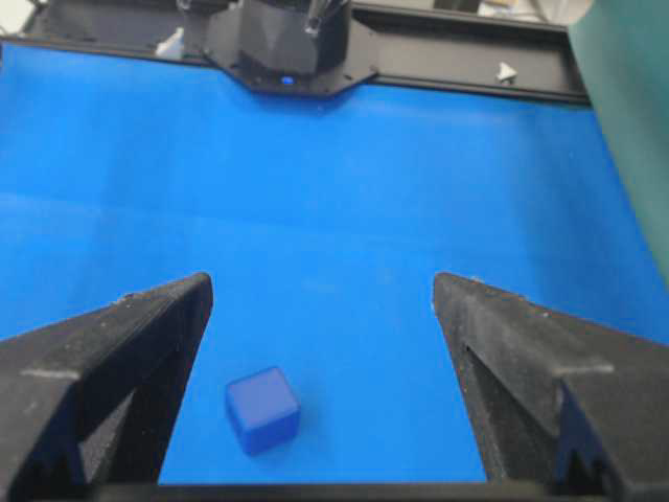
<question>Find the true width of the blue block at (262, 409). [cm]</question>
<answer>4.7 cm</answer>
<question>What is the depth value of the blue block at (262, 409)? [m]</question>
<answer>0.446 m</answer>
